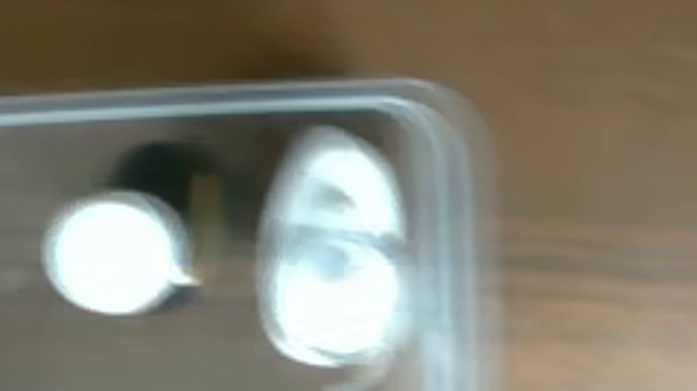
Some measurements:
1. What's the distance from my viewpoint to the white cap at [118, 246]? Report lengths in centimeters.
Estimated at 23.8cm.
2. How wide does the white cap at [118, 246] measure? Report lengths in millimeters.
That'd be about 37mm.
